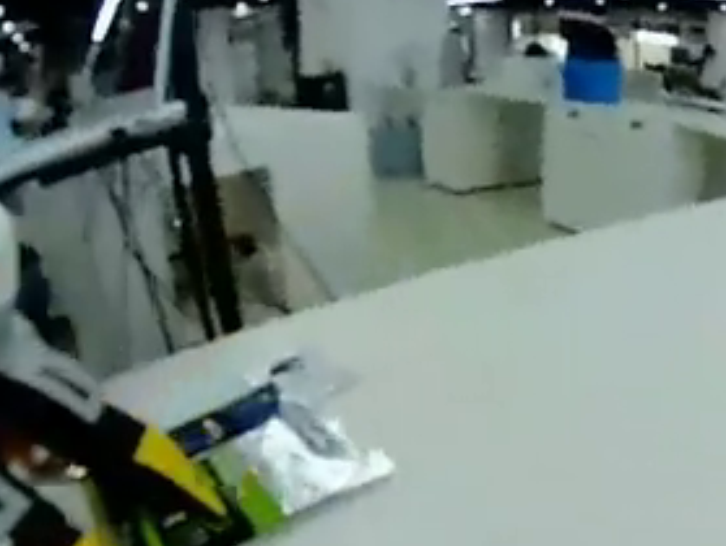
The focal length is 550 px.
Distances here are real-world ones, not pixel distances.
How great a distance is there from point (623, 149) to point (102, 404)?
2.55 metres

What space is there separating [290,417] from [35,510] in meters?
0.19

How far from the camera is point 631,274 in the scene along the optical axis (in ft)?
1.68

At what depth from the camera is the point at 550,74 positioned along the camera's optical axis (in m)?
2.89

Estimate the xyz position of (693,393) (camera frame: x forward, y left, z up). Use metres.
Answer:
(0.314, -0.223, -0.077)

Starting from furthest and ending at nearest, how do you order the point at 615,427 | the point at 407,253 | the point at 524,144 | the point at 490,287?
the point at 524,144, the point at 407,253, the point at 490,287, the point at 615,427

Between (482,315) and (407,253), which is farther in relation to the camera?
(407,253)

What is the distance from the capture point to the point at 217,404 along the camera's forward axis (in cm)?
35.7

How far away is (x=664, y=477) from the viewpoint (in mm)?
248

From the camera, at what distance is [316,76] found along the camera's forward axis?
434.1cm

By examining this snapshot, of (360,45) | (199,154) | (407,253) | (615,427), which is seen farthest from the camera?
(360,45)

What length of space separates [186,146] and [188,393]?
15.75 inches

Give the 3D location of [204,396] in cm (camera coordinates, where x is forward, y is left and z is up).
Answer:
(36.9, 11.4, -8.4)

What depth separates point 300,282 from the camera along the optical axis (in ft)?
6.72

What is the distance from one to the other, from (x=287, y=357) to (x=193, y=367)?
7.6cm

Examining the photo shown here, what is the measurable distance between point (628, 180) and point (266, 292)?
1.70 meters

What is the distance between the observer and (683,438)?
0.902ft

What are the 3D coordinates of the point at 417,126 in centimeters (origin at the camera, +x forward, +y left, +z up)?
(396.6, -38.0, 110.6)

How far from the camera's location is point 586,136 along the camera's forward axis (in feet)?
8.09

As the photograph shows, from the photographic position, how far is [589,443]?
0.28m

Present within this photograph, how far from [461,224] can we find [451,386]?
2688 millimetres

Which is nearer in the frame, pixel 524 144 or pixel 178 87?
pixel 178 87

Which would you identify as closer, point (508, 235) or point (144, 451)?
point (144, 451)
